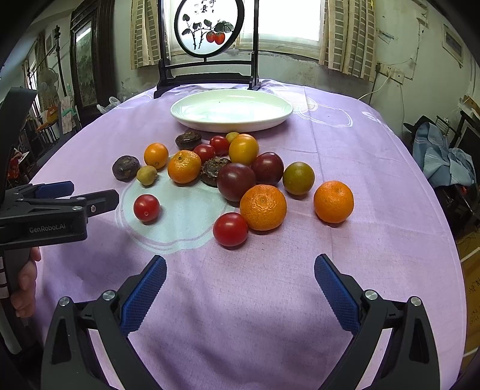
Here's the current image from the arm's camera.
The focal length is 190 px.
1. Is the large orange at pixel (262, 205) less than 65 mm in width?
Yes.
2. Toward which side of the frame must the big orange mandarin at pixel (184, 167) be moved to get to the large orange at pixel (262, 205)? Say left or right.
Right.
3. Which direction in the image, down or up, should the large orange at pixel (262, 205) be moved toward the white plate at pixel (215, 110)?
Up.
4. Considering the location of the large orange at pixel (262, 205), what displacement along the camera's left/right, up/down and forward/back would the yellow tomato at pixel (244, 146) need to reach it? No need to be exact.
15 mm right, 68 mm down and 48 mm back.
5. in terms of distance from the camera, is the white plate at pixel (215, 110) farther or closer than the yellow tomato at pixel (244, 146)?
Farther.
